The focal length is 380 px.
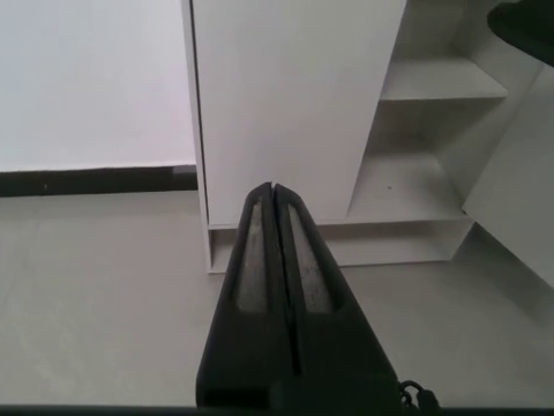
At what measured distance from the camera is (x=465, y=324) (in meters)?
0.622

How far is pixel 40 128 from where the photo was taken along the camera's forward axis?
638 millimetres

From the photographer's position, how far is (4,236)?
2.119 ft

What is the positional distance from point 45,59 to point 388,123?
605 mm

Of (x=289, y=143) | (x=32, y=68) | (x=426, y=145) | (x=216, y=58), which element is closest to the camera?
(x=216, y=58)

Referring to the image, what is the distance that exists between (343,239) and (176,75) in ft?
1.339

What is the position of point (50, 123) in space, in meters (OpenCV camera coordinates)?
(-0.402, -0.151, 0.634)

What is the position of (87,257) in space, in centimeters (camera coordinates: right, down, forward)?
(-33.3, 8.6, 63.3)

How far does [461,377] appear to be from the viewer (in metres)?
0.558

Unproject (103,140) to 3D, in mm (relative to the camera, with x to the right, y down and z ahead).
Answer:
(-322, -125, 672)

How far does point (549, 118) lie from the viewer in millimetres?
475

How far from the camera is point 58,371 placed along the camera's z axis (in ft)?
1.622

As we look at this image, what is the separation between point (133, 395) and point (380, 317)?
38.6 centimetres

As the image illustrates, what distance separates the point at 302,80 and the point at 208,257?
0.317 m

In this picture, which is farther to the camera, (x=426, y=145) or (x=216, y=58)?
(x=426, y=145)

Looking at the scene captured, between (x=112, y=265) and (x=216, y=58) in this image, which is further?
(x=112, y=265)

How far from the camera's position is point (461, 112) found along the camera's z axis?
0.620 m

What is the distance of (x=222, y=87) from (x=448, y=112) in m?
0.421

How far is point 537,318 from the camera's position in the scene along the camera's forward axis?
2.110ft

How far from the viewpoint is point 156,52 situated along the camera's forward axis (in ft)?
1.948

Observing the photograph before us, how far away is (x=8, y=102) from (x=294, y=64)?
1.679 ft

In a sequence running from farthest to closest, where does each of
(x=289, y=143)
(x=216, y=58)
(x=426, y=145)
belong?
(x=426, y=145), (x=289, y=143), (x=216, y=58)

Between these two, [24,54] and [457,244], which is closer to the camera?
[24,54]
